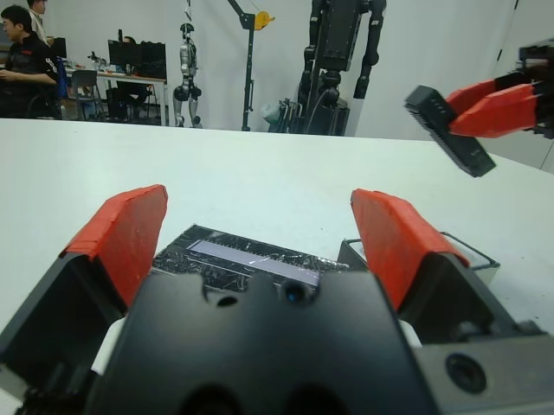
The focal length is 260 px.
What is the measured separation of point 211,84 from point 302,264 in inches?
58.42

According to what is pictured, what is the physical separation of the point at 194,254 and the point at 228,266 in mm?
22

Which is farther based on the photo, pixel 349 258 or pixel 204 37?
pixel 204 37

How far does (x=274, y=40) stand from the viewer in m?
1.405

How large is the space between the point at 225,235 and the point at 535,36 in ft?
7.766

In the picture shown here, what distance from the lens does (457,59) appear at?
1.673 metres

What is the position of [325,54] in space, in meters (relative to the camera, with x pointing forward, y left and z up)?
(1.047, -0.255, 0.660)

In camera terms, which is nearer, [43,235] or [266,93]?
[43,235]

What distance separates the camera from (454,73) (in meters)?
1.713

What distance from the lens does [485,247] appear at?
0.888 feet

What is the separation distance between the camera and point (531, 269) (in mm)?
241

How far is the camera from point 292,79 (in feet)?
4.898

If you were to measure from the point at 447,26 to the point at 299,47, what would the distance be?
0.983 m

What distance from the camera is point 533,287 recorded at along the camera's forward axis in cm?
21.5

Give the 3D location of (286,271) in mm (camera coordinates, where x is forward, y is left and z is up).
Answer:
(155, -15, -32)

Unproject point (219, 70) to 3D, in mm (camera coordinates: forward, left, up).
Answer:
(1382, 224, 787)

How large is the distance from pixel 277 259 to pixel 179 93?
1306mm

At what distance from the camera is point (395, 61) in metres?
1.638

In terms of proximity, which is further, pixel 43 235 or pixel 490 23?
pixel 490 23

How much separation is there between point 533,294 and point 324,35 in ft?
3.695

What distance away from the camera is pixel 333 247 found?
238 mm
